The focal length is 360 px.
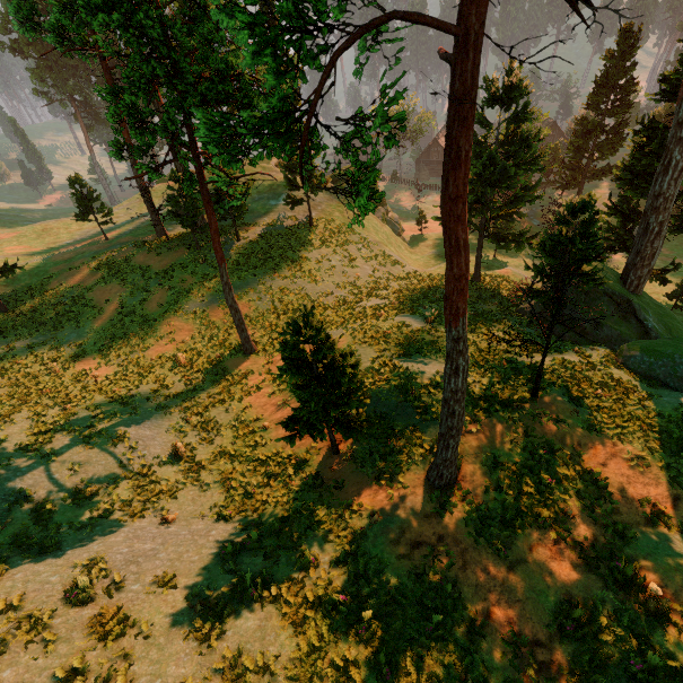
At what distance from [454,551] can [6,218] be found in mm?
80457

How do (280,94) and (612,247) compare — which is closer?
(280,94)

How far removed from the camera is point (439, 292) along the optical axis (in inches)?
1152

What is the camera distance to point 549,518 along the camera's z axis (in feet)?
32.9

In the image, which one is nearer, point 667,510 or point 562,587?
point 562,587

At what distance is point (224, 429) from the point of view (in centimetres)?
1714

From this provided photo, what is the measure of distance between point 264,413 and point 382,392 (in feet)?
21.3

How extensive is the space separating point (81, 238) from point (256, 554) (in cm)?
4472

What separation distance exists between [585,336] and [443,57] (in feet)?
70.4

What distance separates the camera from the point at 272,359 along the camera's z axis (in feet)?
72.5

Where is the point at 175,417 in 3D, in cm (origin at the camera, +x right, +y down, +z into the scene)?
(-808, 370, 1746)

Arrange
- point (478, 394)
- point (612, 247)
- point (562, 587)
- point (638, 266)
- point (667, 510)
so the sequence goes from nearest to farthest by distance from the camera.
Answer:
point (562, 587)
point (667, 510)
point (478, 394)
point (638, 266)
point (612, 247)

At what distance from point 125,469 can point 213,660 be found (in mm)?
9049

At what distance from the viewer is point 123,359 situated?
22.8 m

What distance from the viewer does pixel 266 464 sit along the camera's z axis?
1411 cm

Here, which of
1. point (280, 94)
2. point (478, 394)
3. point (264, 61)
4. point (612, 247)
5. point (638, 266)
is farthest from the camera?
point (612, 247)

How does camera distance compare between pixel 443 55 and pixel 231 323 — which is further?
pixel 231 323

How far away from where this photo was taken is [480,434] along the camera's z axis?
12089 millimetres

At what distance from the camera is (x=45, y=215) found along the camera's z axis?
6634cm

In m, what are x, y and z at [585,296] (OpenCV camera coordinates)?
(15.59, -2.87, 23.31)

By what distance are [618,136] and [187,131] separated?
57.7 m

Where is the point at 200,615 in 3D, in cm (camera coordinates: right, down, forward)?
(-322, 626, 814)

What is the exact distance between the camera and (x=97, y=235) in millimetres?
40110
